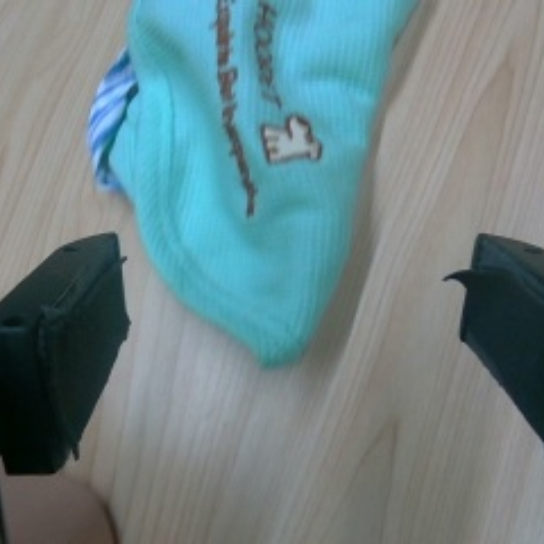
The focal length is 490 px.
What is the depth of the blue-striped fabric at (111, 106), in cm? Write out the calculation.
Real size ≈ 6.3 cm
Edges: (98, 184), (122, 51)
Size in the image = √((122 - 98)² + (184 - 51)²) = 135 px
Depth = focal length × real size / size in the image = 490 × 6.3 / 135 = 22.9 cm
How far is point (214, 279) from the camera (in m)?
0.184
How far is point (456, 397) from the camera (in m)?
0.166
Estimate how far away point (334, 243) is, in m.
0.172
